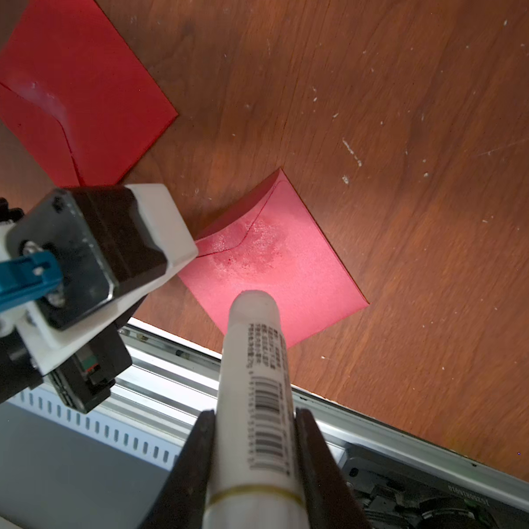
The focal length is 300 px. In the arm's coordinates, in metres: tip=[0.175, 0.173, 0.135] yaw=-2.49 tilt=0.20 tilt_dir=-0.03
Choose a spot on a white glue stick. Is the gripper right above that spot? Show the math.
White glue stick: pixel (257, 498)
Going straight down, the gripper lands at: (287, 274)
Gap right in the image: about 0.003 m
Gap up in the image: about 0.011 m, after correcting for the viewing angle (in raw pixels, the point is below the landing spot)
Image right, in the arm's axes = (cos(yaw), sin(yaw)) = (cos(-2.49), sin(-2.49)) = (-0.795, -0.606)
Image up, in the arm's axes = (-sin(yaw), cos(yaw)) = (0.606, -0.795)
Move = gap right * image right + gap up * image up = 0.003 * (-0.795, -0.606) + 0.011 * (0.606, -0.795) = (0.004, -0.011) m
Goal = tip + move = (0.175, 0.173) + (0.004, -0.011) = (0.179, 0.162) m
Distance to move = sqrt(0.004^2 + (-0.011)^2) = 0.012 m
Lined up (within 0.02 m)? 0.012 < 0.02, so yes
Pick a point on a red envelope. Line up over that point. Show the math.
Red envelope: pixel (266, 248)
Going straight down, the gripper lands at: (287, 274)
Gap right in the image: about -0.016 m
Gap up in the image: about 0.016 m
Image right, in the arm's axes = (cos(yaw), sin(yaw)) = (cos(-2.49), sin(-2.49)) = (-0.795, -0.606)
Image up, in the arm's axes = (-sin(yaw), cos(yaw)) = (0.606, -0.795)
Move = gap right * image right + gap up * image up = -0.016 * (-0.795, -0.606) + 0.016 * (0.606, -0.795) = (0.022, -0.003) m
Goal = tip + move = (0.175, 0.173) + (0.022, -0.003) = (0.197, 0.170) m
Distance to move = sqrt(0.022^2 + (-0.003)^2) = 0.022 m
Already lined up (within 0.02 m)? 0.022 >= 0.02, so no
